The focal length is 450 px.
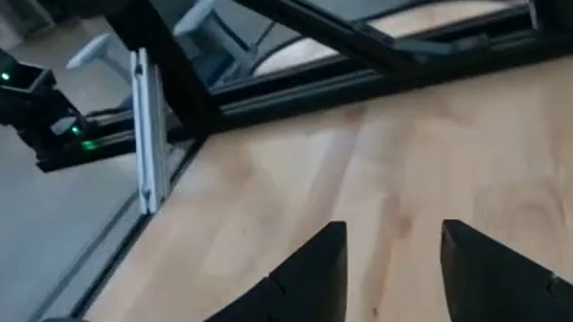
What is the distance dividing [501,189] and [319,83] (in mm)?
214

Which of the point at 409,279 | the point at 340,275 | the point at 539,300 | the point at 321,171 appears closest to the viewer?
the point at 539,300

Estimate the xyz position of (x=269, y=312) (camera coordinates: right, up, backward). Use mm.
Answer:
(-2, -21, -63)

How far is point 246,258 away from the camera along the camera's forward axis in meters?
0.306

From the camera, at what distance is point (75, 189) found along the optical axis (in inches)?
114.03

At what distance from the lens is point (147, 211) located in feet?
1.380

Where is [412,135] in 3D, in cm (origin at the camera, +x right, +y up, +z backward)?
(9.3, 1.9, -32.2)

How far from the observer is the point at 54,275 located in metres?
2.180

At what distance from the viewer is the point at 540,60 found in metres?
0.310

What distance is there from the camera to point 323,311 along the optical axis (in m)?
0.068

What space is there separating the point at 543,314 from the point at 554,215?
0.185 meters

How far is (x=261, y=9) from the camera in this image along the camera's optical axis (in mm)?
368

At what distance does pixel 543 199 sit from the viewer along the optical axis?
0.224 meters

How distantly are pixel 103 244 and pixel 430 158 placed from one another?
215.2cm

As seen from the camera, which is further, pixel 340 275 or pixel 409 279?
pixel 409 279

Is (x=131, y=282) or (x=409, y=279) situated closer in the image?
(x=409, y=279)

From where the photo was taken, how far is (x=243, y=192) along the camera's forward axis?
0.372m

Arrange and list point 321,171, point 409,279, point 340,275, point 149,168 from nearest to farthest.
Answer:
point 340,275 → point 409,279 → point 321,171 → point 149,168

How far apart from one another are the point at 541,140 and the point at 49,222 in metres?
2.855

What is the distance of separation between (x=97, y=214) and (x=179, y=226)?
2.292 meters

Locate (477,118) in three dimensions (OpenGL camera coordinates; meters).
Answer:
(0.134, 0.030, -0.299)

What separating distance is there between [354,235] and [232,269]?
0.286 feet

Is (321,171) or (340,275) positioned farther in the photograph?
(321,171)
